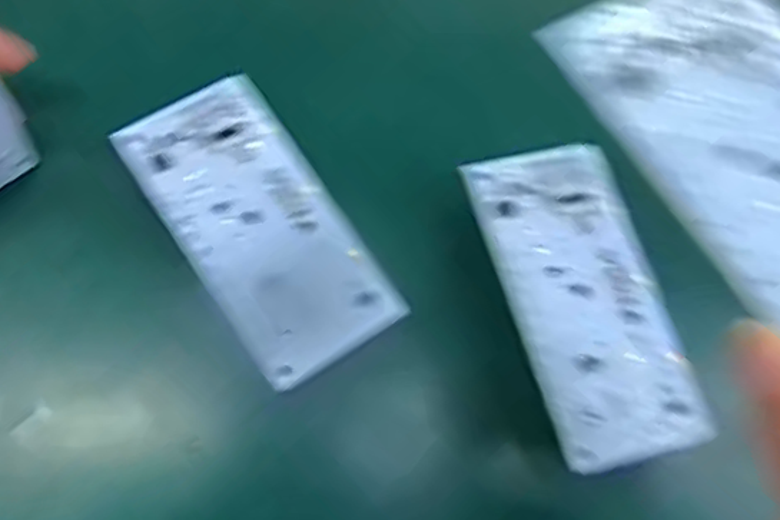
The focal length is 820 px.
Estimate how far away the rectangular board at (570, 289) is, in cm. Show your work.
Edges: (531, 152), (647, 461)
Actual size ≈ 12.2 cm
Size in the image = √((647 - 531)² + (461 - 152)²) = 330 px
Distance from the camera = focal length · actual size / size in the image = 820 · 12.2 / 330 = 30.3 cm
